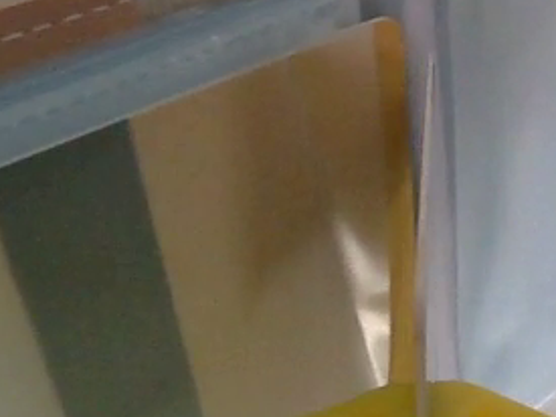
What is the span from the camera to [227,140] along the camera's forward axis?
79mm

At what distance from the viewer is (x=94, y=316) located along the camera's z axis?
0.08 meters

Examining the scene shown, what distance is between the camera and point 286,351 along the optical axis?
0.10 meters

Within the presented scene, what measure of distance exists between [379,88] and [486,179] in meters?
0.03

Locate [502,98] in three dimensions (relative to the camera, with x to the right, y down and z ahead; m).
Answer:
(0.033, -0.016, 0.114)

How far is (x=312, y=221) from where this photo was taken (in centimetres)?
9.1

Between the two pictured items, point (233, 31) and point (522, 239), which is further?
point (522, 239)

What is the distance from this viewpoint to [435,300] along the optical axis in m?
0.12

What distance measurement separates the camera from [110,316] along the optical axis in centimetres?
7.8

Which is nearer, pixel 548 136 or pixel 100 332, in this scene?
pixel 100 332

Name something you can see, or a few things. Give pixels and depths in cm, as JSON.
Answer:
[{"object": "gold card", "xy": [160, 266], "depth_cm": 7.9}]

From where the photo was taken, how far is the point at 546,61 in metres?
0.12

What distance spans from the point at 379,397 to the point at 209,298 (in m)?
0.02

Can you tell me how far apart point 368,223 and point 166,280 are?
30 mm

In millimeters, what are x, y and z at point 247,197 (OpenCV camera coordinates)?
(-3, -1, 83)

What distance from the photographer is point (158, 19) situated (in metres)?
0.09

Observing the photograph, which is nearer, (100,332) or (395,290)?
(100,332)
